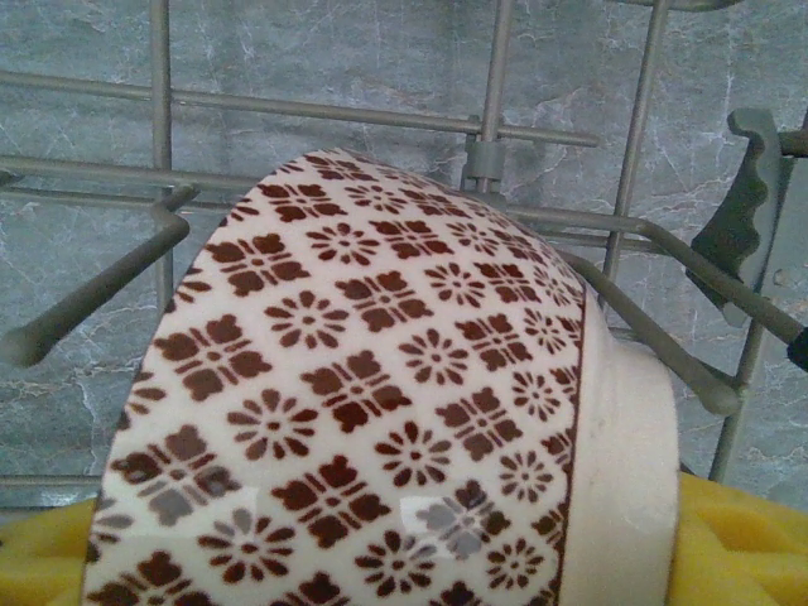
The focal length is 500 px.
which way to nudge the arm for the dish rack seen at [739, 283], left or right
right

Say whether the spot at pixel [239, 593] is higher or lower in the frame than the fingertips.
lower

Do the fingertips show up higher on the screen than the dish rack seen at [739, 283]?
no

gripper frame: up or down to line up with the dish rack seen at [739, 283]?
up

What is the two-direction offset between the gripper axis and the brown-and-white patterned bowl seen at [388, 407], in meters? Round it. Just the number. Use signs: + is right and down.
[0.00, -0.04]

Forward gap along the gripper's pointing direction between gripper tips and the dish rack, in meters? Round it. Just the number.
0.03

